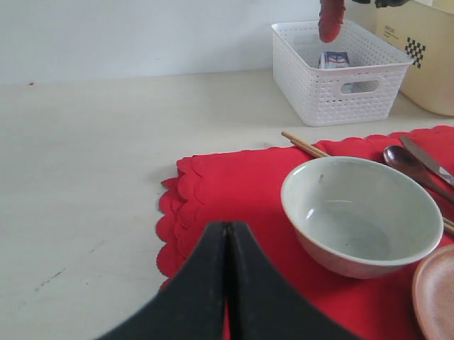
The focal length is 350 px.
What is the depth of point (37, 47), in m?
0.602
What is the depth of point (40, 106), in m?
0.566
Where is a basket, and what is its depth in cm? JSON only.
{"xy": [313, 90], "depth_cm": 46.6}
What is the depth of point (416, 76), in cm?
53.3
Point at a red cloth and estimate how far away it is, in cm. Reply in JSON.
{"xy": [235, 185], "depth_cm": 39.0}
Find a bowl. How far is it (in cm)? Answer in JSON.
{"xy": [363, 219], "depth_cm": 34.8}
